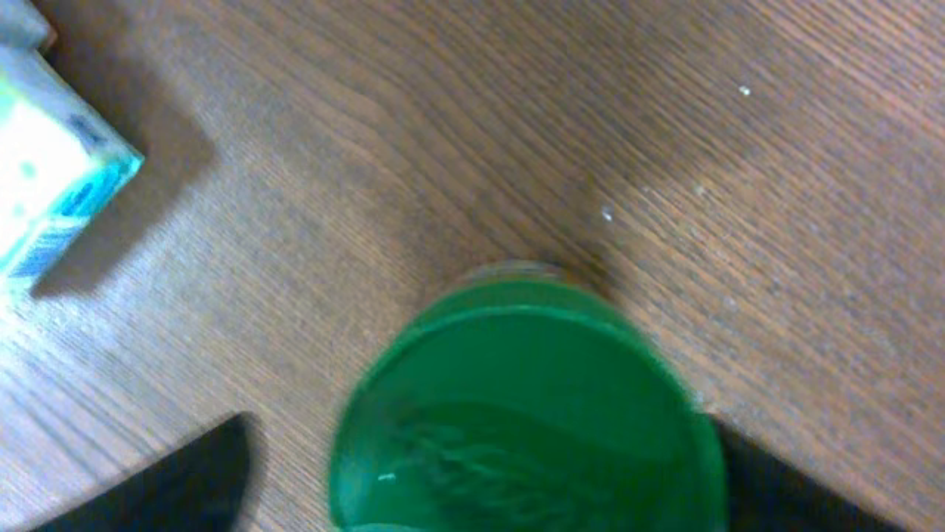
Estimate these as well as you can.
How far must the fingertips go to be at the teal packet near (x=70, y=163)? 15 centimetres
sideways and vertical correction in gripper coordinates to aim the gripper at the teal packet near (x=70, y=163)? 12 centimetres to the left; 4 centimetres up
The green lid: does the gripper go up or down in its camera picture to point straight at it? up
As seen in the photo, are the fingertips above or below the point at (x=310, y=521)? above
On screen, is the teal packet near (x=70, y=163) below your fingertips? no
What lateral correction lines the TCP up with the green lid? 1 centimetre to the right
